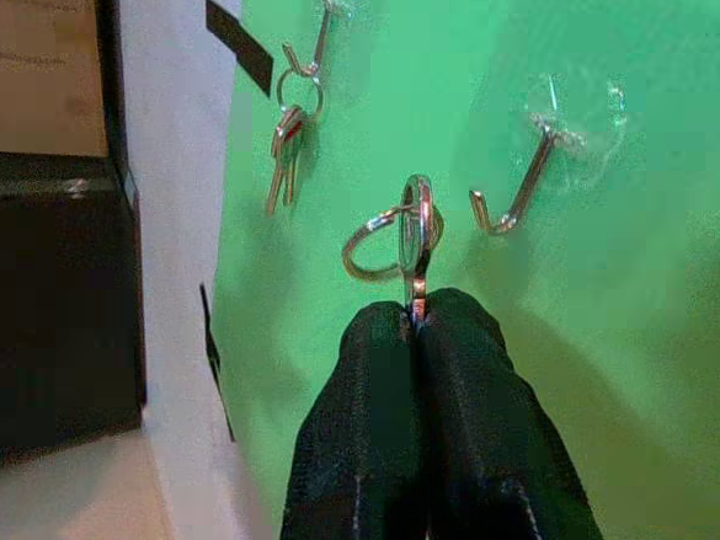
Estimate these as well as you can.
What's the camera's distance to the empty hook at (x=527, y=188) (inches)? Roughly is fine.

4 in

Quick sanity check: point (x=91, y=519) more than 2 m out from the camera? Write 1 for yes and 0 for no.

0

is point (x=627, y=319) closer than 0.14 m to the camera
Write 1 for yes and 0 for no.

1

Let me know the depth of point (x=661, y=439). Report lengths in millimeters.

92 mm

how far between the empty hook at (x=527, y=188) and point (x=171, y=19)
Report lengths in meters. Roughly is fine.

0.35 m

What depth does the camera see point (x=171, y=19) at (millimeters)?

357 mm

